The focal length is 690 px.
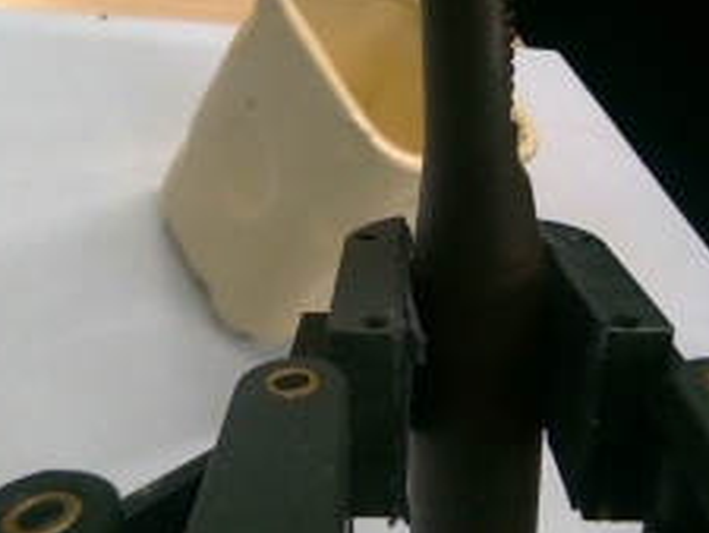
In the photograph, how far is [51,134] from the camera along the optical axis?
0.883 feet

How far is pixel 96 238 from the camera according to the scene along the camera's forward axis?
252 millimetres

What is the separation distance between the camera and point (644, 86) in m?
1.152

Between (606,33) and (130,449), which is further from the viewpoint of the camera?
(606,33)

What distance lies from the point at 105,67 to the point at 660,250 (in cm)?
37.3

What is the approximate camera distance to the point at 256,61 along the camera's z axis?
204 millimetres

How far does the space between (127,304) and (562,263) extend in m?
0.190

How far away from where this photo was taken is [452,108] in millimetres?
84

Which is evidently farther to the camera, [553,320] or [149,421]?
[149,421]

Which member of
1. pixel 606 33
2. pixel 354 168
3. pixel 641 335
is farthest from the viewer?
pixel 606 33

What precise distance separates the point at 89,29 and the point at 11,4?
4.4 cm

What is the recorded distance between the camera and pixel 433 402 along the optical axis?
3.54 inches

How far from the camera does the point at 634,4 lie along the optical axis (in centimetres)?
113.8

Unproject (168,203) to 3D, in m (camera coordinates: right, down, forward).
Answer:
(-0.069, -0.024, 0.260)

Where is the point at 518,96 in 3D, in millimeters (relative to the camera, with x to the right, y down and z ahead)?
(120, -124, 492)

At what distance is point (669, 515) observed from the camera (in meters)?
0.072

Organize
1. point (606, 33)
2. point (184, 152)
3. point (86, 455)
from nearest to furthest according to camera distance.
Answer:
point (86, 455) → point (184, 152) → point (606, 33)

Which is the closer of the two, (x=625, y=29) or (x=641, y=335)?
(x=641, y=335)

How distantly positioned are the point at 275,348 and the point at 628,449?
197 millimetres

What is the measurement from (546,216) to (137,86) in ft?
0.816

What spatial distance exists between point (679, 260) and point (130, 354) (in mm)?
395

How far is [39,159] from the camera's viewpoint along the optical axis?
0.259m

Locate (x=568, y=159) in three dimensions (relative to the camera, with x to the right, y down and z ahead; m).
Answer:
(0.153, -0.076, 0.478)
